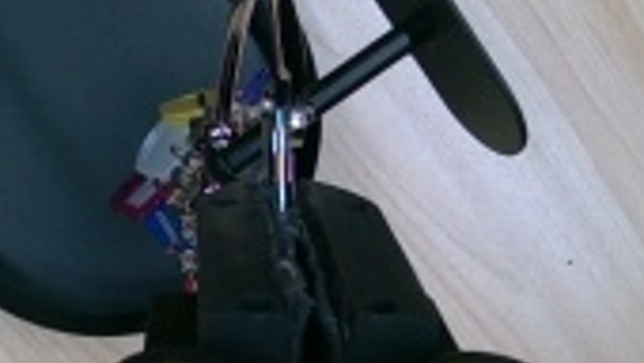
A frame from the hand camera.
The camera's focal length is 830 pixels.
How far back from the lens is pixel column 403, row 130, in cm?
about 34.3 centimeters
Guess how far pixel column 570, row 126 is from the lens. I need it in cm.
about 35.9 centimeters
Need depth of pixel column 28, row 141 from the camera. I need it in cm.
about 30.8 centimeters
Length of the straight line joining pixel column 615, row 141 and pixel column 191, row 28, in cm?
about 18.4 centimeters
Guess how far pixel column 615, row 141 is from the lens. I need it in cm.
about 36.5 centimeters
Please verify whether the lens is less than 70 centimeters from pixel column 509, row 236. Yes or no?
yes
